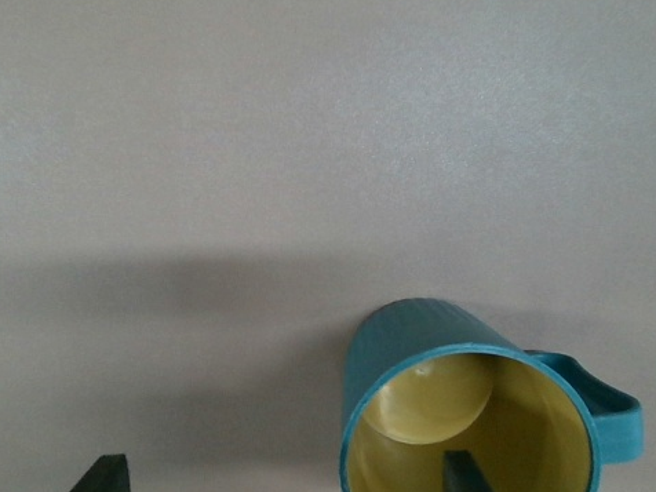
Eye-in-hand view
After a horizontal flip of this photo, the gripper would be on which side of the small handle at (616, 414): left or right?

right

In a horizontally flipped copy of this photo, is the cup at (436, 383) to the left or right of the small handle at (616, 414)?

right

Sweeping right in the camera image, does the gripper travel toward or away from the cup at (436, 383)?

toward

